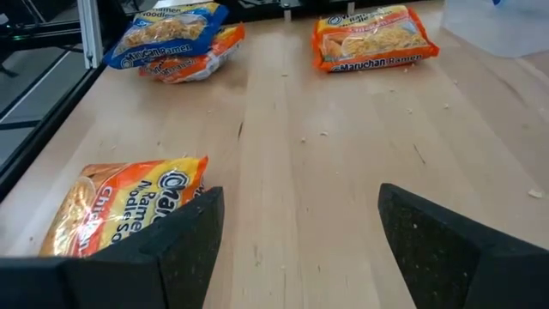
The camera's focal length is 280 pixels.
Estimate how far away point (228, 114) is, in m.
0.316
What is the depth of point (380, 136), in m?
0.267
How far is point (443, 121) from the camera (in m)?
0.272
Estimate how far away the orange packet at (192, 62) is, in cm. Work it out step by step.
Physical size ≈ 12.7 cm
Endpoints: (157, 79), (243, 40)
Apparent size = √((243 − 157)² + (79 − 40)²) = 94 px
Distance from the camera = focal length × physical size ÷ apparent size = 280 × 12.7 ÷ 94 = 37.8 cm
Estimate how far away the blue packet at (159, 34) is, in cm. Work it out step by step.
Physical size ≈ 12.9 cm
Endpoints: (118, 42), (220, 24)
Apparent size = √((220 − 118)² + (42 − 24)²) = 104 px
Distance from the camera = focal length × physical size ÷ apparent size = 280 × 12.9 ÷ 104 = 34.7 cm
